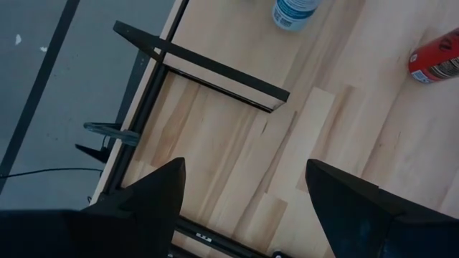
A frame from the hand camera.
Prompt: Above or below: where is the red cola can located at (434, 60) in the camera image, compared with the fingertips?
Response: above

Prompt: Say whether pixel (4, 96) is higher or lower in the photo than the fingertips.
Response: higher

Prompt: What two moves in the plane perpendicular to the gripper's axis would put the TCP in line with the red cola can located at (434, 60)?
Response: 28.4 centimetres to the right / 3.8 centimetres up

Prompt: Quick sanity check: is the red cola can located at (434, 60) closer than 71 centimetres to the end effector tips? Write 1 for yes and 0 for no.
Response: 1

